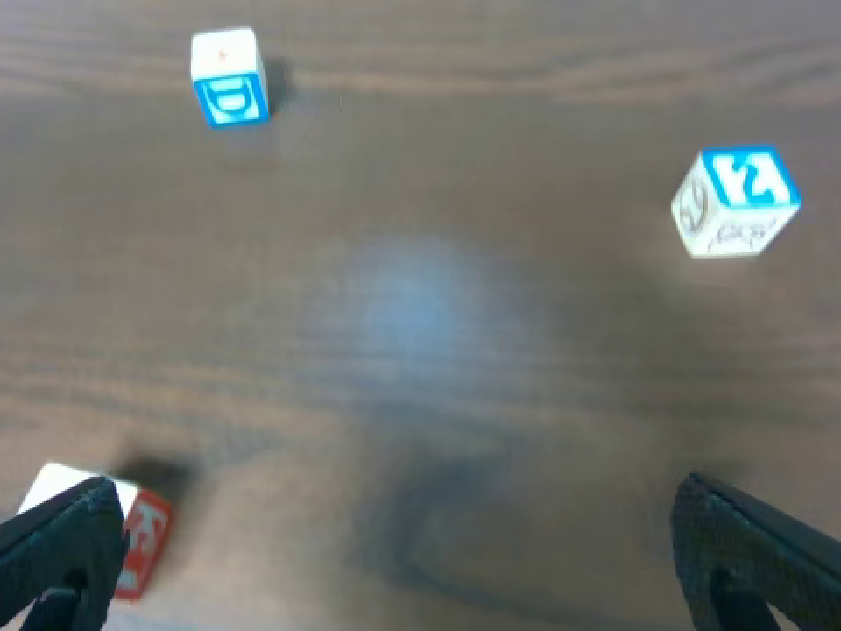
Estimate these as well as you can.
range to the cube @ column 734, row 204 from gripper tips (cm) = 19
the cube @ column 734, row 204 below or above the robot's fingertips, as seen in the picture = above
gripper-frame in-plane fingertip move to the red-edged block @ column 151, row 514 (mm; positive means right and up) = [-72, -56]
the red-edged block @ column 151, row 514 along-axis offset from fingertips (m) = 0.06
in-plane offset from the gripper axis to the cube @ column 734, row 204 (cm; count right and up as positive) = [13, 2]
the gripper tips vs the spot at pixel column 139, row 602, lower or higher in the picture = higher
